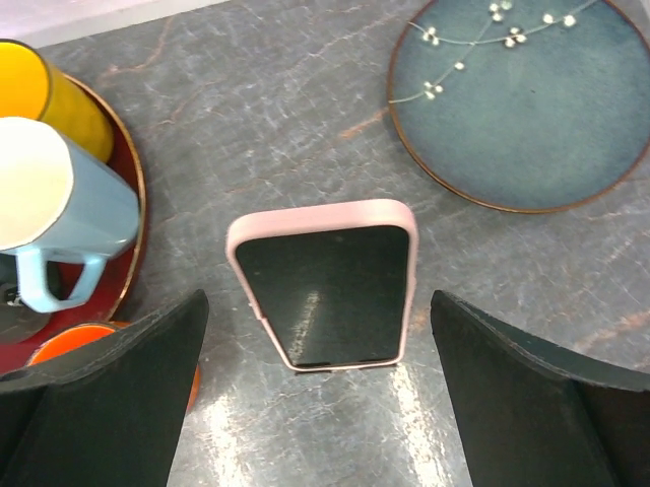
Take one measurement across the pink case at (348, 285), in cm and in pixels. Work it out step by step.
Physical size: about 7.5 cm
Edges: (248, 297), (415, 278)
Size in pixels = sqrt((415 - 248)^2 + (297 - 278)^2) = 168 px
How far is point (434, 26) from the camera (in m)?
0.339
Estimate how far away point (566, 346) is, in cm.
30.2
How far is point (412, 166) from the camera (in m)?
0.337
